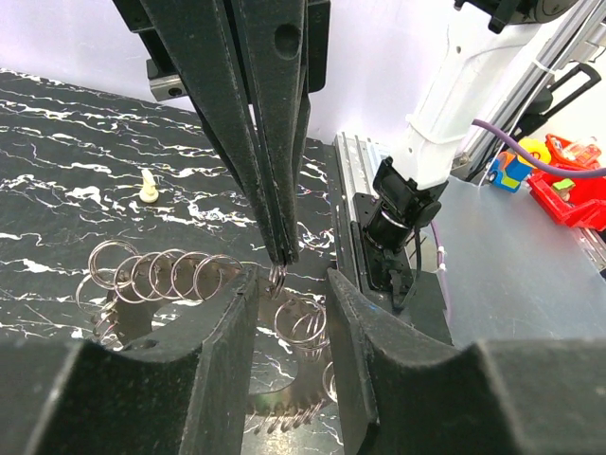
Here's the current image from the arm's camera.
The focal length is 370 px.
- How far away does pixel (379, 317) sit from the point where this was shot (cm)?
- 9.3 cm
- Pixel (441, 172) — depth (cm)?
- 45.0 cm
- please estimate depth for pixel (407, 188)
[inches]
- 18.2 in
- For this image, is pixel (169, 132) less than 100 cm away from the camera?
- yes
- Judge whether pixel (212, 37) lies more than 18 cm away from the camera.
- no
